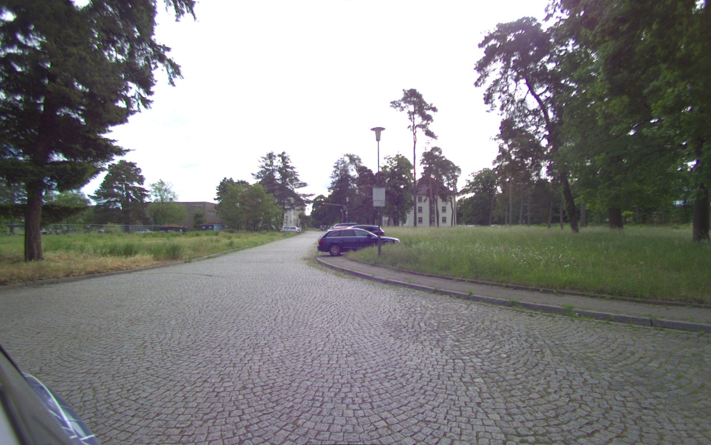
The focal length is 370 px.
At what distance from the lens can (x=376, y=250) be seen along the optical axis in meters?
16.3

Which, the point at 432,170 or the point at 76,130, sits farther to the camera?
the point at 432,170

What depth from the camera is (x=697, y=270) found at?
9.73 metres

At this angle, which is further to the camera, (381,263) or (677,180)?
(677,180)

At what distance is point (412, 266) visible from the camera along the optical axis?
12425 mm

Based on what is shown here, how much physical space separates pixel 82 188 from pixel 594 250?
20.7 metres

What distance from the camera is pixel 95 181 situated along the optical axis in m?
14.5

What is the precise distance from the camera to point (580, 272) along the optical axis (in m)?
9.18

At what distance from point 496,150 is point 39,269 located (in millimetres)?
71318

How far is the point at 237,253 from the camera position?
2553 centimetres

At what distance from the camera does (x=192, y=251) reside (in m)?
21.1

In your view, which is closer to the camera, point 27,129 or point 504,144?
point 27,129

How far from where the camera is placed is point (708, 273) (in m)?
8.42

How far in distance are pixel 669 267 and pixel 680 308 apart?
4426 mm

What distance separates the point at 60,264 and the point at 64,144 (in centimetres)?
437

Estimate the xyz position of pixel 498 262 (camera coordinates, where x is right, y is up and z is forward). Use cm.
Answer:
(447, -120, 1111)

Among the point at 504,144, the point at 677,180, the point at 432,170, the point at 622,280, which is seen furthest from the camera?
the point at 432,170

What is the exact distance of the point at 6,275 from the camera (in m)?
10.9

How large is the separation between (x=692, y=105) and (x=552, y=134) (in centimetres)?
2715

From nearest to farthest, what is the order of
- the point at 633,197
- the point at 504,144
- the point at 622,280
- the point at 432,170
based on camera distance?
the point at 622,280 < the point at 633,197 < the point at 504,144 < the point at 432,170

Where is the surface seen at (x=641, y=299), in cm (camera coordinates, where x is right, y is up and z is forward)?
(572, -149, 726)

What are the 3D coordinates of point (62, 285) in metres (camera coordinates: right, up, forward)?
(-8.89, -1.94, 11.45)

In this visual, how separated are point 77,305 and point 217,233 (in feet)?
179
